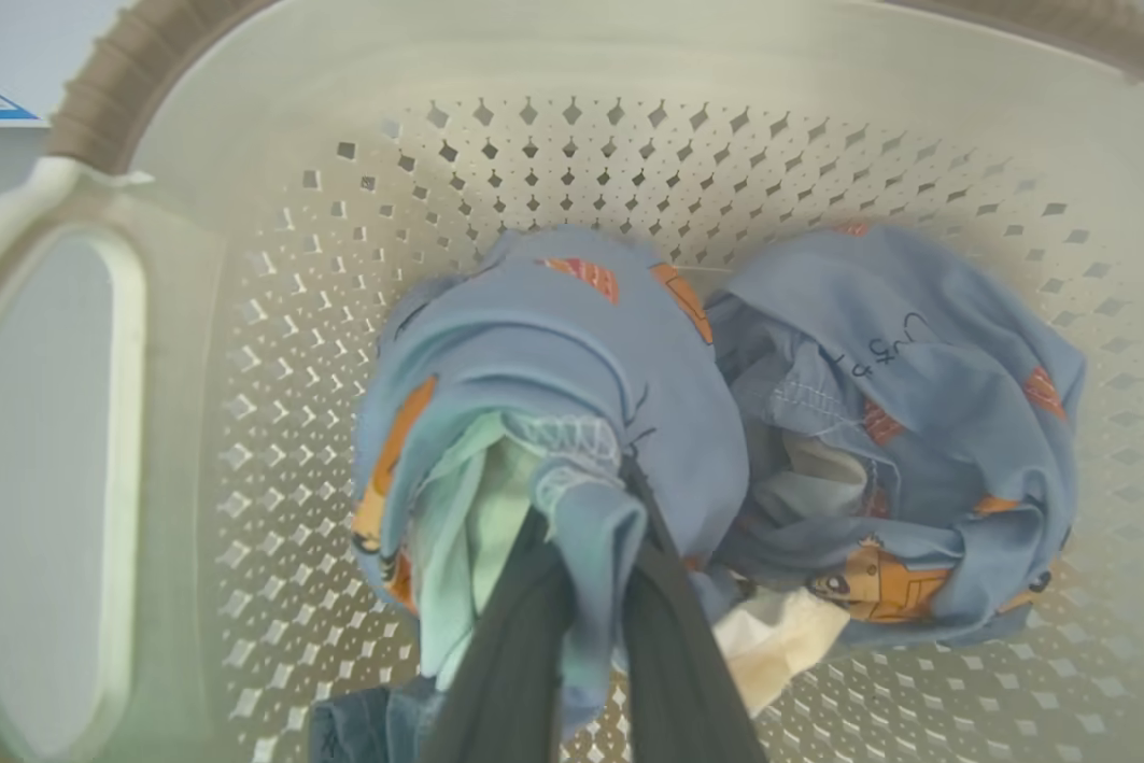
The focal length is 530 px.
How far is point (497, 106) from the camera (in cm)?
13.2
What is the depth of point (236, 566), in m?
0.135
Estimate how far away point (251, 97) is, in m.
0.112
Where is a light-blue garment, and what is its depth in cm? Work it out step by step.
Pixel: (864, 321)
Opposite edges: (894, 228), (901, 643)
Span in pixels = √((901 − 894)² + (643 − 228)²) = 415 px
Physical span ≈ 13.7 cm
Distance from the camera = focal length × physical span ÷ span in pixels = 530 × 13.7 ÷ 415 = 17.5 cm
